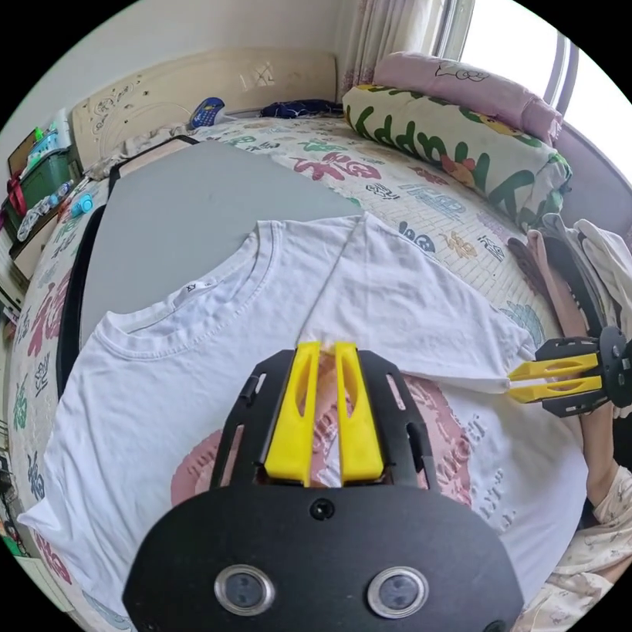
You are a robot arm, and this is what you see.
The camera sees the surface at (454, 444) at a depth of 20.6 cm.
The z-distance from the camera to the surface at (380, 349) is 27.3 cm.
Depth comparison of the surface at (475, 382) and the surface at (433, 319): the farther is the surface at (433, 319).
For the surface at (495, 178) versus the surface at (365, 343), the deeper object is the surface at (495, 178).
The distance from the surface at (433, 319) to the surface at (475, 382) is 11.4 cm.
